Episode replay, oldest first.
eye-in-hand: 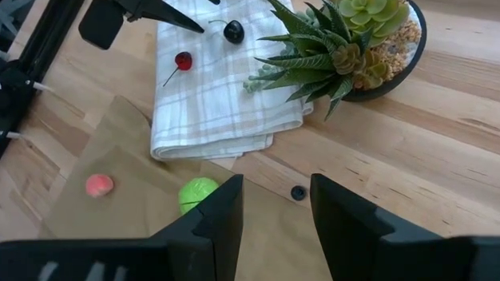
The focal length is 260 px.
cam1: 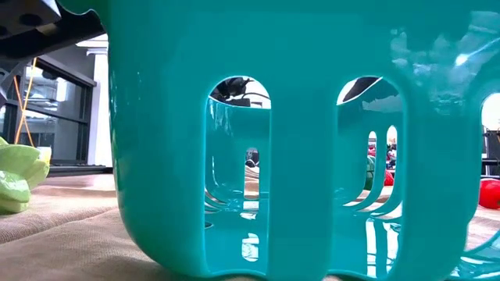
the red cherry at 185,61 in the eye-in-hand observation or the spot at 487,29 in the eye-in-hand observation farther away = The red cherry at 185,61 in the eye-in-hand observation.
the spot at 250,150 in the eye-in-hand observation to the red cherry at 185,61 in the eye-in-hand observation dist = 0.15 m.
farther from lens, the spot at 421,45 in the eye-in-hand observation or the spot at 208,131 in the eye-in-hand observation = The spot at 208,131 in the eye-in-hand observation.
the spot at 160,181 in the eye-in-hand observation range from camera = 0.34 m.
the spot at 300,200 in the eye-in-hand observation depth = 0.27 m.
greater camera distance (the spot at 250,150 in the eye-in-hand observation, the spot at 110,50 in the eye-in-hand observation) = The spot at 110,50 in the eye-in-hand observation.
